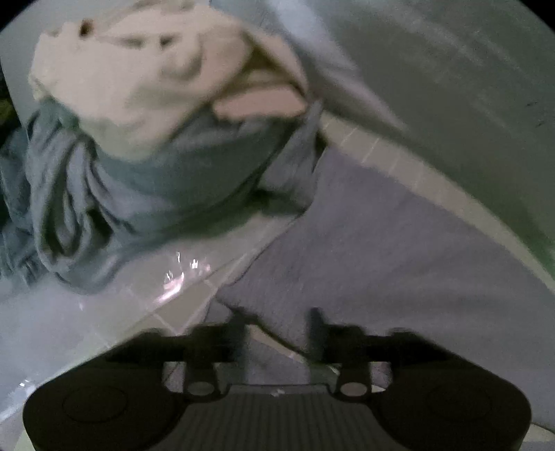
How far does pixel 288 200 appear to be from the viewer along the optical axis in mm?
248

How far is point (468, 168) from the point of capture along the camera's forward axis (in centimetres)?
28.0

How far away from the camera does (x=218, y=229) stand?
0.747 ft

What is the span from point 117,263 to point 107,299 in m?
0.034

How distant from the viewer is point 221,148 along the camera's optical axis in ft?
0.581

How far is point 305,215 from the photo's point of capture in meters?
0.247

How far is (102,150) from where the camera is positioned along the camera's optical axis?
17.2 centimetres

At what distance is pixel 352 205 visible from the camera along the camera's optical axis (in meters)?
0.263

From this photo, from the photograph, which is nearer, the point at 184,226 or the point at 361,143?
the point at 184,226

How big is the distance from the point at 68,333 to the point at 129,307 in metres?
0.065

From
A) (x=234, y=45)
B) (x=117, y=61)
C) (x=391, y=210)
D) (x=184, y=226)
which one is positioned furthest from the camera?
(x=391, y=210)

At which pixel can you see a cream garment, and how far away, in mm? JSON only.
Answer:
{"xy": [138, 79], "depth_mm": 131}

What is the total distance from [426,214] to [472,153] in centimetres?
12.4

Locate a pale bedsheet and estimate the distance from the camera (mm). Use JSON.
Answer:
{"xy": [433, 69], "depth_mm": 212}

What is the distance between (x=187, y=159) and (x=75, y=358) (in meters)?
0.183

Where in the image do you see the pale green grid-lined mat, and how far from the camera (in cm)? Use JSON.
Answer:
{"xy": [180, 312], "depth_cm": 18.4}

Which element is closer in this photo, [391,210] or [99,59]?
[99,59]

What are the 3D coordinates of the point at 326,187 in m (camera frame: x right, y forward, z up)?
(0.055, 0.273, 0.064)

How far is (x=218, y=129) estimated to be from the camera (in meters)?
0.171

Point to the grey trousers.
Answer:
[399, 250]

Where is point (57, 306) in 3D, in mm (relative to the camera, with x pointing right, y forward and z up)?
(-195, 164, -54)

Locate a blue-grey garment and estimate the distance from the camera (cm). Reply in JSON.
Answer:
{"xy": [114, 194], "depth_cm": 18.1}
